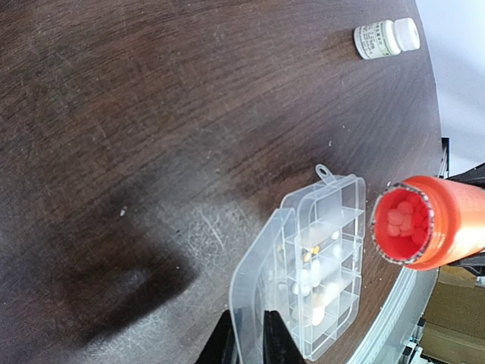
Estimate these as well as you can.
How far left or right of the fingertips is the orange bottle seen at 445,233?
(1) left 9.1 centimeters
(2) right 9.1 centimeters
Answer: (2)
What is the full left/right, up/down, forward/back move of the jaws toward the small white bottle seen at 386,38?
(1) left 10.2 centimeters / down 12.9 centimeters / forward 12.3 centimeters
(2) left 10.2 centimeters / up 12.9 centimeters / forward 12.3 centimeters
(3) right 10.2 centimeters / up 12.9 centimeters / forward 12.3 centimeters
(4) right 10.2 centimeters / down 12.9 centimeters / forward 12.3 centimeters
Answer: (3)
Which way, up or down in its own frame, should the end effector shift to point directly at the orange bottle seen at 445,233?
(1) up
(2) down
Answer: (1)
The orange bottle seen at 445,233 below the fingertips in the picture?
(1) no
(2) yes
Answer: (1)
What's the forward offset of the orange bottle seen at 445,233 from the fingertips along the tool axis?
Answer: 1.6 centimeters
